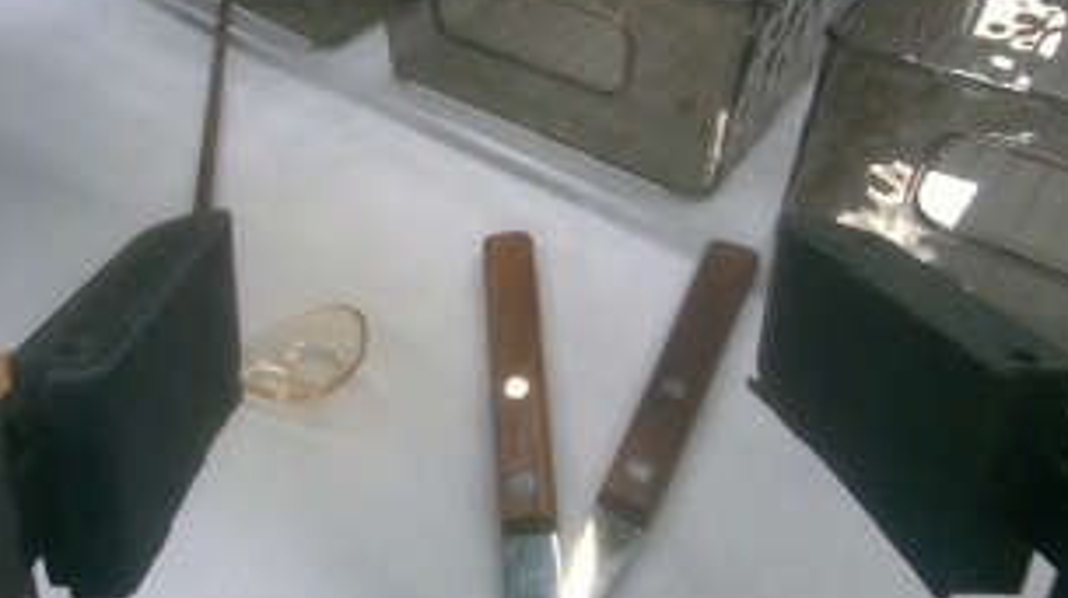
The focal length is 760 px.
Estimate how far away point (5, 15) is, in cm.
40.7
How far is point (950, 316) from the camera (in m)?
0.075
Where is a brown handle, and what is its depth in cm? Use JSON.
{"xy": [519, 410], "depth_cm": 19.8}
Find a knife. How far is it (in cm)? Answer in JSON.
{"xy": [663, 417], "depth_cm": 19.5}
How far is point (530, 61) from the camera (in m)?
0.278
